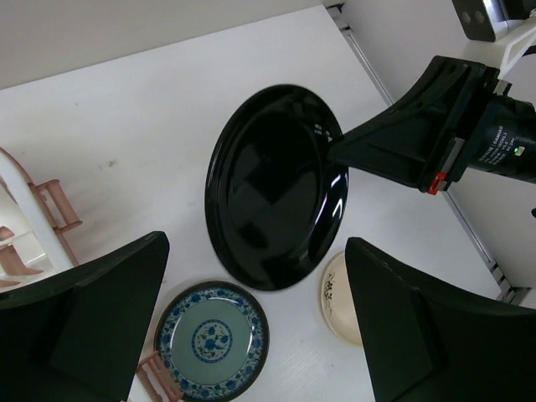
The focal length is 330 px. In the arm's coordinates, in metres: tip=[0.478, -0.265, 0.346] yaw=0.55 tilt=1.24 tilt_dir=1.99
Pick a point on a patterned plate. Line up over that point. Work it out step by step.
Patterned plate: at (213, 338)
Going straight down, the gripper lands at: (221, 260)
Gap right in the picture ≈ 0.055 m (measured in the arm's xy plane; from this camera angle, the point appears left of the landing spot)
Gap up in the picture ≈ -0.061 m
Picture right, in the arm's axes = (cos(yaw), sin(yaw)) = (cos(0.55), sin(0.55)) = (0.853, 0.523)
Picture up, in the arm's axes = (-sin(yaw), cos(yaw)) = (-0.523, 0.853)
Move = gap right × picture right + gap up × picture up = 0.055 × (0.853, 0.523) + (-0.061) × (-0.523, 0.853) = (0.079, -0.023) m
Goal = tip + move = (0.478, -0.265) + (0.079, -0.023) = (0.557, -0.288) m
Length of the move = √(0.079² + (-0.023)²) = 0.082 m
Lined up before moving (within 0.02 m)? 0.082 ≥ 0.02, so no
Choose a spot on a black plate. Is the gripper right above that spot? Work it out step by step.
Black plate: at (276, 196)
Going straight down, the gripper lands at: (221, 260)
Gap right in the picture ≈ 0.044 m
Gap up in the picture ≈ 0.054 m
Picture right, in the arm's axes = (cos(yaw), sin(yaw)) = (cos(0.55), sin(0.55)) = (0.853, 0.523)
Picture up, in the arm's axes = (-sin(yaw), cos(yaw)) = (-0.523, 0.853)
Move = gap right × picture right + gap up × picture up = 0.044 × (0.853, 0.523) + 0.054 × (-0.523, 0.853) = (0.009, 0.069) m
Goal = tip + move = (0.478, -0.265) + (0.009, 0.069) = (0.487, -0.196) m
Length of the move = √(0.009² + 0.069²) = 0.070 m
Lined up (within 0.02 m)? 0.070 ≥ 0.02, so no
